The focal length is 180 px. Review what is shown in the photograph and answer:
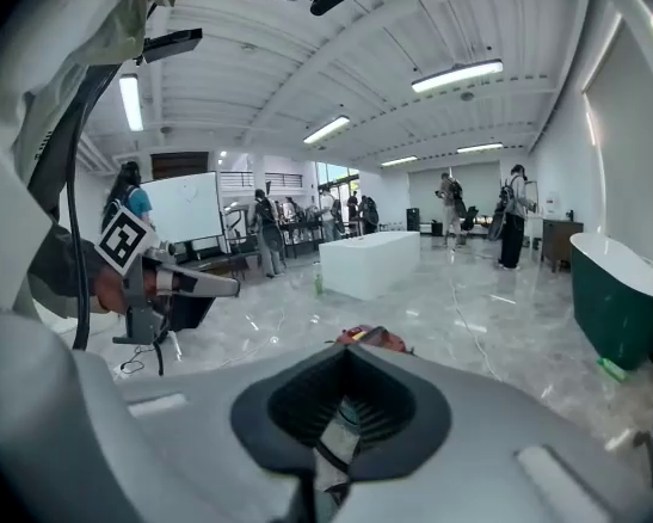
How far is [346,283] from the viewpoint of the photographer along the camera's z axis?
78.93 inches

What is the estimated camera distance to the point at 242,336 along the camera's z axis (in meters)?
1.48

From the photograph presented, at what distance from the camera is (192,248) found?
12.697 feet

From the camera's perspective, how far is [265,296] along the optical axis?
7.623ft

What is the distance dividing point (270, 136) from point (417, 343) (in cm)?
454.9

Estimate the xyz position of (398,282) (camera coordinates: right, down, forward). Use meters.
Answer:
(0.920, 0.277, 2.195)

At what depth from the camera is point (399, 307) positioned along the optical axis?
1.60 m

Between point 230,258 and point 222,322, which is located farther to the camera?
point 230,258

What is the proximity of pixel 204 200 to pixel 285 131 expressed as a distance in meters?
2.41

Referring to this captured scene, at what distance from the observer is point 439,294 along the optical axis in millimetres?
1693

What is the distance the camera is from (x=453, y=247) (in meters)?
3.65

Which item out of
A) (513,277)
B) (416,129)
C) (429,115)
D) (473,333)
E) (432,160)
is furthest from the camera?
(432,160)

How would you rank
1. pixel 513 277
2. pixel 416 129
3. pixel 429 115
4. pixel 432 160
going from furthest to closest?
pixel 432 160 > pixel 416 129 > pixel 429 115 > pixel 513 277

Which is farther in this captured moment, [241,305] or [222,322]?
[241,305]

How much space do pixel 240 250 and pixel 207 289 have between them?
4.39 meters

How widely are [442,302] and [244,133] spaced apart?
4.65m

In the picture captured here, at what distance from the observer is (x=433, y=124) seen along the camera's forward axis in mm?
3022

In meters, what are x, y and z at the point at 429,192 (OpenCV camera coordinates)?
(3.398, -2.301, 5.161)

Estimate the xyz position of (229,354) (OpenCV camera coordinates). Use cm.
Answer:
(-76.1, 71.6, 125.3)

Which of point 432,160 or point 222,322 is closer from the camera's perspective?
point 222,322

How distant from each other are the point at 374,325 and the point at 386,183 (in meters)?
5.42

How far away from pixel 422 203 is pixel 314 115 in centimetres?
442.4

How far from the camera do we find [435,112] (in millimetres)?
2537
